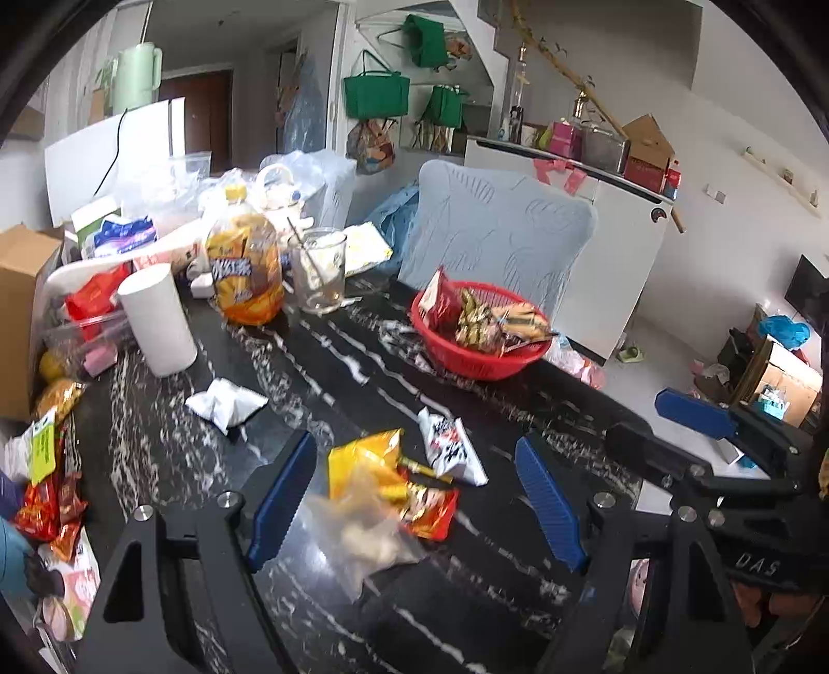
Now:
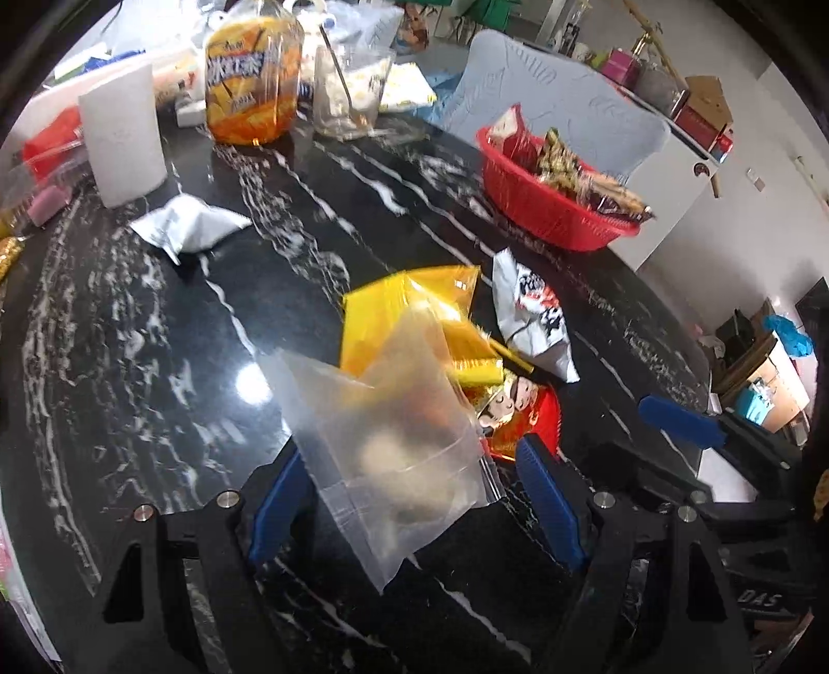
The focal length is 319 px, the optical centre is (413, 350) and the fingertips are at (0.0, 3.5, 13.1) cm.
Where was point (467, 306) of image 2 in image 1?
[390, 456]
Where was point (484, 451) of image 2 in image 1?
[408, 531]
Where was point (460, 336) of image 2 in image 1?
[383, 475]
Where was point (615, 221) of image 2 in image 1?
[520, 353]
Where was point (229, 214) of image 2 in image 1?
[252, 395]
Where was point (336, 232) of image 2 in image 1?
[322, 405]
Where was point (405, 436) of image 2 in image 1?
[362, 525]
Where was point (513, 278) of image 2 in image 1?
[428, 427]
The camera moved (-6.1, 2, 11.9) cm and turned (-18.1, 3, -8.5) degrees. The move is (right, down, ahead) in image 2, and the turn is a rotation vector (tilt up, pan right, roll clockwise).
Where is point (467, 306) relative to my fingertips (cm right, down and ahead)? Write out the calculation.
Match in image 1: (390, 456)
Lens distortion: small
Corrected for the turn = (390, 456) rotated by (18.1, -3, 8.5) degrees = (367, 347)
Parallax in x = 367 - 467 = -100 px
Pixels from centre = 367 - 413 = -46 px
Depth = (focal length * move right - pixels from centre * move ahead) / parallax = (319 * (-6.1) - (-46) * 11.9) / (-100) = (-1945.9 - (-547.4)) / (-100) = -1398.5 / (-100) = 14.0 cm
Right of the camera = (x - centre x) * depth / focal length = (467 - 413) * 14.0 / 319 = 2.4 cm
Down from the camera = (y - centre y) * depth / focal length = (306 - 350) * 14.0 / 319 = -1.9 cm
From the fingertips = (right, down, depth) - fingertips = (2.4, -1.9, 14.0) - (0.0, 3.5, 13.1) = (2.4, -5.4, 0.9) cm
Between the fingers? no
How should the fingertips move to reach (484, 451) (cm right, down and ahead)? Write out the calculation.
Match in image 1: (408, 531)
Lens distortion: too large to triangulate
Estimated depth ≈ 12.6 cm
Right of the camera ≈ 3.0 cm
Down from the camera ≈ 4.2 cm
From the fingertips = (right, down, depth) - fingertips = (3.0, 4.2, 12.6) - (0.0, 3.5, 13.1) = (3.0, 0.7, -0.5) cm
Between the fingers? maybe
